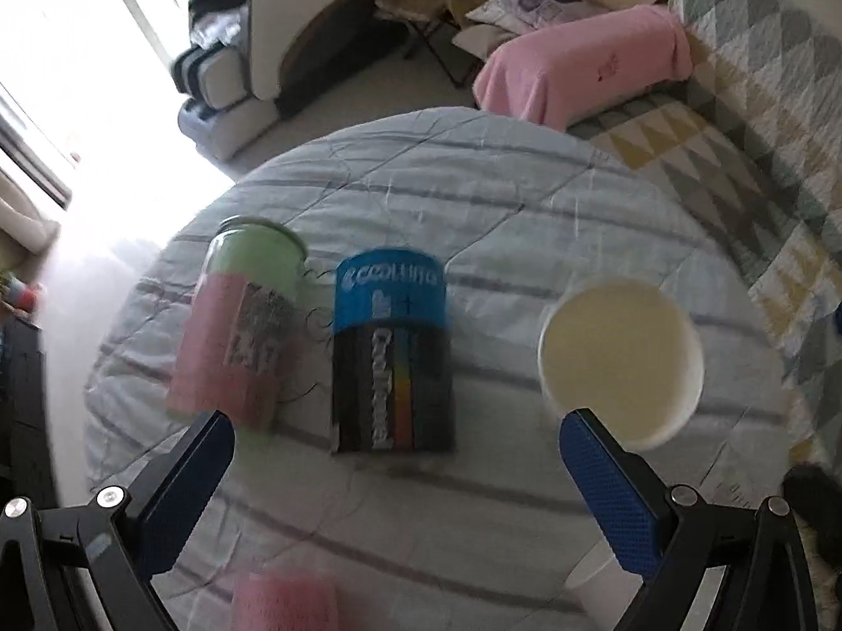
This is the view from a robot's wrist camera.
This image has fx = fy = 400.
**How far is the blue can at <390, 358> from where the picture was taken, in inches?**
Around 7.1 in.

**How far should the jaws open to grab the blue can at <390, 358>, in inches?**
Around 2.3 in.

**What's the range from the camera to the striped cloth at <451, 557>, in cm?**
Around 18.0 cm.

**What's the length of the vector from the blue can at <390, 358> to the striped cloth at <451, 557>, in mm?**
Around 119 mm.

